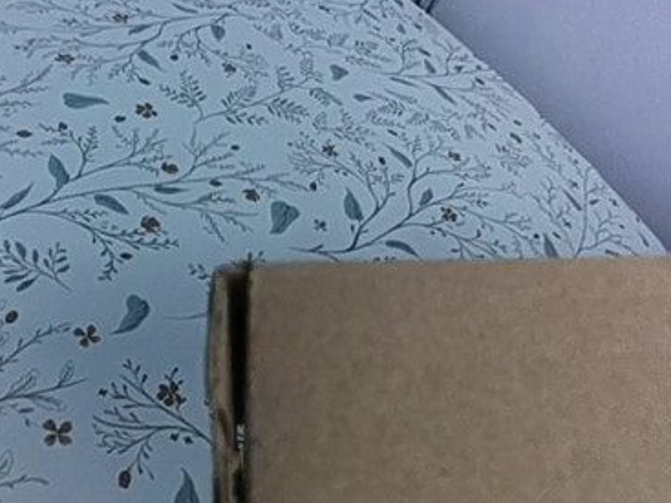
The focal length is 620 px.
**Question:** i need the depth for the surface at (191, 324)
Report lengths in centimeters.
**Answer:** 31.7 centimeters, roughly.

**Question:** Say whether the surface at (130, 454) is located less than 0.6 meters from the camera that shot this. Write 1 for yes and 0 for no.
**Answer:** 1

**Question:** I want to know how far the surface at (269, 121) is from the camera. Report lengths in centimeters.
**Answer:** 47.0 centimeters from the camera.

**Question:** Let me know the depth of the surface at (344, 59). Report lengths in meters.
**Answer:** Looks like 0.598 meters.

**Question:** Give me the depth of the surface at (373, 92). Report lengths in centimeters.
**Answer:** Depth: 57.4 centimeters.

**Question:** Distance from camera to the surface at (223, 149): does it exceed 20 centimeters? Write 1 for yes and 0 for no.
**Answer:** 1

